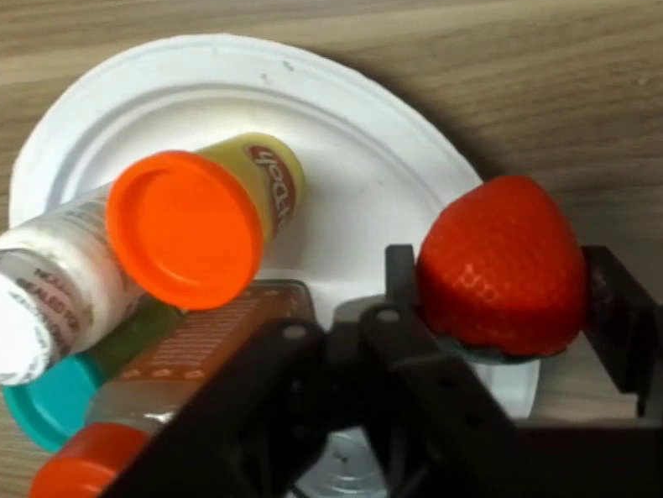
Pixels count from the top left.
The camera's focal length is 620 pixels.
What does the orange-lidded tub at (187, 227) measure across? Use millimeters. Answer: About 61 mm.
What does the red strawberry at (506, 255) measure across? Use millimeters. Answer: About 42 mm.
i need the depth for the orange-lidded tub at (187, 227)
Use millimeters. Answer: Close to 191 mm.
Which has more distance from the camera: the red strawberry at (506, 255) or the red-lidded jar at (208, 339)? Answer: The red-lidded jar is farther.
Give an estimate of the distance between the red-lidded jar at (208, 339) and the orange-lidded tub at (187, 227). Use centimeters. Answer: Approximately 4.2 cm.
